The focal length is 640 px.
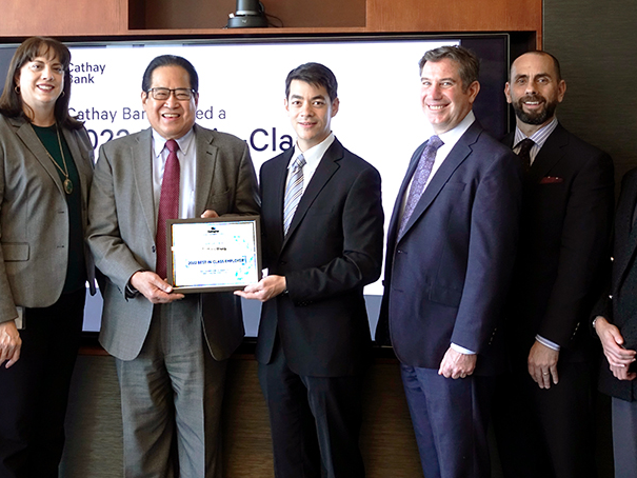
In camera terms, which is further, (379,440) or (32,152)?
(379,440)

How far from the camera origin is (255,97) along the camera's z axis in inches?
115

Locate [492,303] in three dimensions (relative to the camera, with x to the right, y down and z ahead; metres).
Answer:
(0.54, 0.20, 2.05)

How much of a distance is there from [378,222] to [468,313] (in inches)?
17.5

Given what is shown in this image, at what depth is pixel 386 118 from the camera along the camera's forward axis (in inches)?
115

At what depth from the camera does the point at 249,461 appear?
111 inches

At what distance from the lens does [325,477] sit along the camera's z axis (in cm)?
237

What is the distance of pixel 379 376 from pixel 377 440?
28 centimetres

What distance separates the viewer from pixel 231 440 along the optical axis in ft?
9.22

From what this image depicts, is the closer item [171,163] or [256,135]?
[171,163]

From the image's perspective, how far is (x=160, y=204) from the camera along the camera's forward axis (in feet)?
7.60

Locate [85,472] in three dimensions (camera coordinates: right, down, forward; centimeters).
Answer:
(-105, 105, 283)

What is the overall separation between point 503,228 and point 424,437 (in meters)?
0.80

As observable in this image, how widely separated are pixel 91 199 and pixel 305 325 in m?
0.94

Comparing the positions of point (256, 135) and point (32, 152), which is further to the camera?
point (256, 135)

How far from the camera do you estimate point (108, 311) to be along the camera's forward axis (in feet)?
7.87

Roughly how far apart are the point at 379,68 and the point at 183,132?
102 centimetres

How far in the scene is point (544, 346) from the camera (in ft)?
7.49

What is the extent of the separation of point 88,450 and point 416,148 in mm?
1960

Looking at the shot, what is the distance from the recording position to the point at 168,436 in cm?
243

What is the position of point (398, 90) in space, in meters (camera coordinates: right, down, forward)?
(0.36, -0.67, 2.91)
